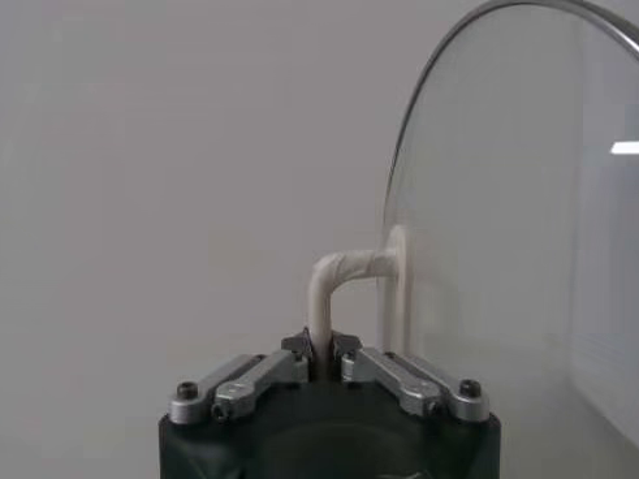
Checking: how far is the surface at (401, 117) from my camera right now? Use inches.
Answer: 20.7 inches
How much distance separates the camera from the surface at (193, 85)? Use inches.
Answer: 20.7 inches
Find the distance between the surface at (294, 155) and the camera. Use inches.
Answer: 21.1 inches
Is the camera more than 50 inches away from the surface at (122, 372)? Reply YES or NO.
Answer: NO
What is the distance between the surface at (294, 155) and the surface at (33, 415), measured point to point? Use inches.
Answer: 21.2 inches
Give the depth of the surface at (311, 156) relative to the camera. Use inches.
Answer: 21.1 inches
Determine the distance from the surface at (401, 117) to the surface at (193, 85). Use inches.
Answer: 10.3 inches
